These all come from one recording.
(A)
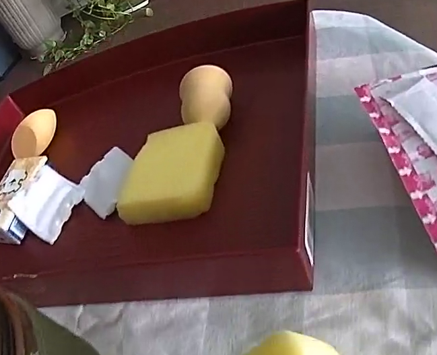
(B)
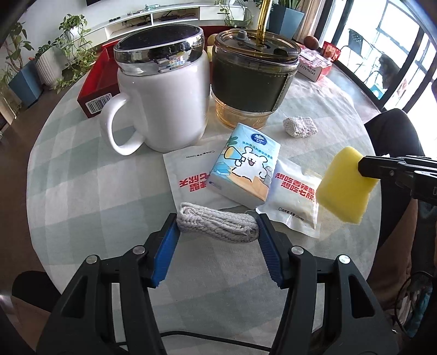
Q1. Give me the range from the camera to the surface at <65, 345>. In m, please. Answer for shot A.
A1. 0.148

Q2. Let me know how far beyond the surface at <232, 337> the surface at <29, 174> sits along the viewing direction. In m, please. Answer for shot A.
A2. 0.132

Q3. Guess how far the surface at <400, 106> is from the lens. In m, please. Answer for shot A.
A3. 0.199

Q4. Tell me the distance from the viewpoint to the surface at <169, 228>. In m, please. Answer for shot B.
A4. 0.098

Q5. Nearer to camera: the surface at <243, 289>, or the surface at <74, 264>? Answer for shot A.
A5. surface at <243, 289>

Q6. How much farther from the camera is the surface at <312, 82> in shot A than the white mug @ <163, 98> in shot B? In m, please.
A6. 0.158

